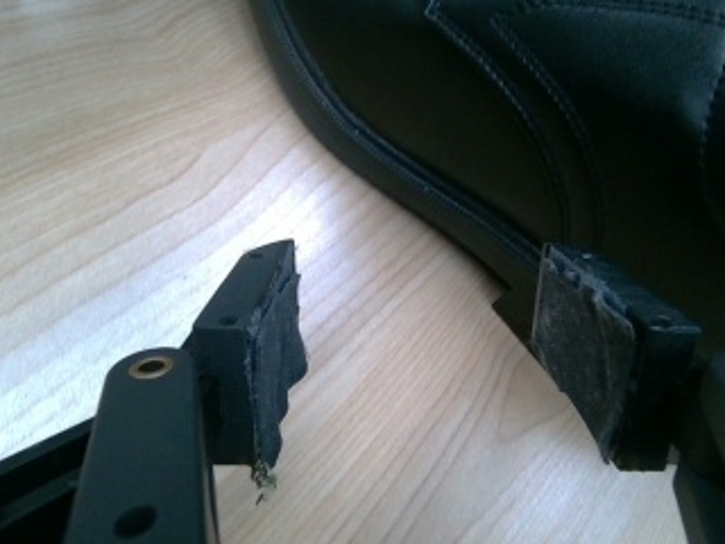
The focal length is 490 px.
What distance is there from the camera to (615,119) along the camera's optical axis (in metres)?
0.111

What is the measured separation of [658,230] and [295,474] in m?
0.109

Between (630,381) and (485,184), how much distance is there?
0.083 metres

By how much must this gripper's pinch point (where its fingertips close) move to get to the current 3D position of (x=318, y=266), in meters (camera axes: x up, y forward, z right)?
(0.004, 0.044, -0.025)

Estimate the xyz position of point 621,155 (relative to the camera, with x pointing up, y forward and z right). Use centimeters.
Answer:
(2.7, 11.2, 6.0)

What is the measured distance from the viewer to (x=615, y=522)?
15.0 cm

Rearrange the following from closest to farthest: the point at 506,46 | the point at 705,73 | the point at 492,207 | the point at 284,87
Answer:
the point at 705,73 → the point at 506,46 → the point at 492,207 → the point at 284,87

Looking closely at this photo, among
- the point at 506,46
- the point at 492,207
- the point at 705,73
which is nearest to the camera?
the point at 705,73

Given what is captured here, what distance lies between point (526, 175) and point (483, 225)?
0.076 feet

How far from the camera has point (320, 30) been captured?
0.517 ft

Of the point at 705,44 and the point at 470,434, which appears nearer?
the point at 705,44

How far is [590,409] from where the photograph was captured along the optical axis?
8.4 cm

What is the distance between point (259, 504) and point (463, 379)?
0.070 meters

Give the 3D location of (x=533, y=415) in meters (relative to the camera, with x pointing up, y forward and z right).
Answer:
(-0.046, 0.156, 0.055)

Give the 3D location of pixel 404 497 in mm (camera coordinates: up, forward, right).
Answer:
(-62, 136, 12)

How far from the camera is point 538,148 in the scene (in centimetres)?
12.7

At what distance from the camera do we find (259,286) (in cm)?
8.5

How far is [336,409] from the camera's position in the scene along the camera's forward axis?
0.140 metres

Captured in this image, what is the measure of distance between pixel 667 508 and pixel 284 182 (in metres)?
0.165

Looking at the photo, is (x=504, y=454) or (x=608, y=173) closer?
(x=608, y=173)

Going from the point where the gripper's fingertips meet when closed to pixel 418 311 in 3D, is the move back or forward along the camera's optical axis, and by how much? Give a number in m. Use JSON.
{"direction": "forward", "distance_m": 0.048}

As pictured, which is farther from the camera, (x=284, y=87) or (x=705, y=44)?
(x=284, y=87)

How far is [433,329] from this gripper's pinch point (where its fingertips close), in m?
0.051

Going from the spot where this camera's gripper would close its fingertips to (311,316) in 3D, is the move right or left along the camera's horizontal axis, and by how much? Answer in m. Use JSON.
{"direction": "left", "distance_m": 0.027}

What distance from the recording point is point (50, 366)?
4.88 inches

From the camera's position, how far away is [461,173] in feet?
0.486

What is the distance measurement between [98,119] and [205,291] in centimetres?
6.6
